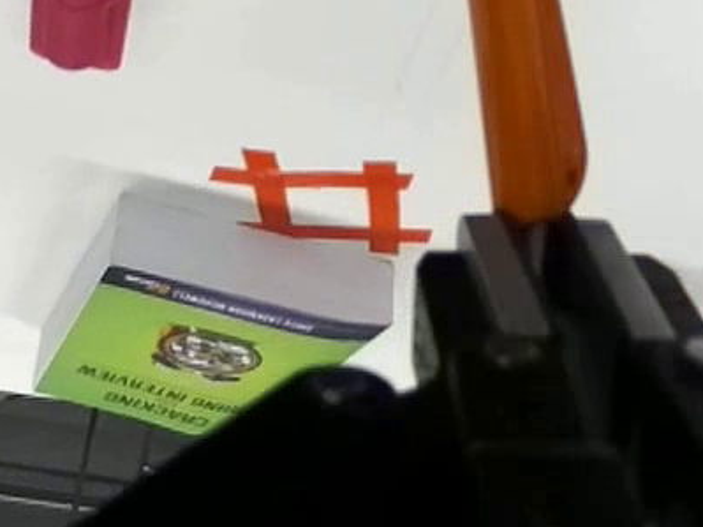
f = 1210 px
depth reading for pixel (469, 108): 588 millimetres
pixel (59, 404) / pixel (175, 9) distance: 2312 millimetres
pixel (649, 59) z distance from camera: 540 millimetres
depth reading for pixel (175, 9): 532 millimetres
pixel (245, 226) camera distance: 719 millimetres
